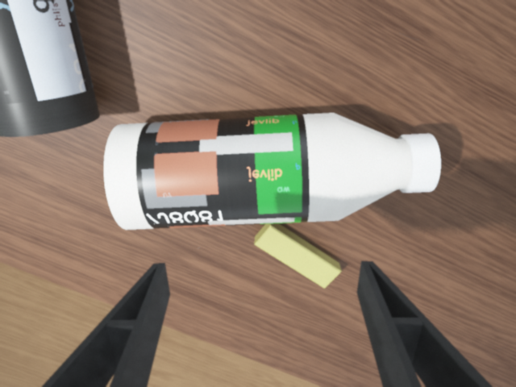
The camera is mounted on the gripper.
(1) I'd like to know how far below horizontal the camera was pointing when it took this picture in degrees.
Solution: 65 degrees
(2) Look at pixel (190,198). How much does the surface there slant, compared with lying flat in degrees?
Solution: 2 degrees
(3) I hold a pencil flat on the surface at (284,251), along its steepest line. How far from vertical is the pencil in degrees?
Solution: 90 degrees
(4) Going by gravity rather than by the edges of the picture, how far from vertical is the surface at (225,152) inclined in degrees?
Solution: 50 degrees
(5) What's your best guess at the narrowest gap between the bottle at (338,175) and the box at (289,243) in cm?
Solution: 1.9 centimeters
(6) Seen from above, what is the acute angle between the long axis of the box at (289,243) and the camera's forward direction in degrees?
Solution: 56 degrees
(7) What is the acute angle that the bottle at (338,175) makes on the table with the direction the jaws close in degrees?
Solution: 3 degrees
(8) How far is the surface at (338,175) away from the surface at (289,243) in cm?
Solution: 8.0 centimeters
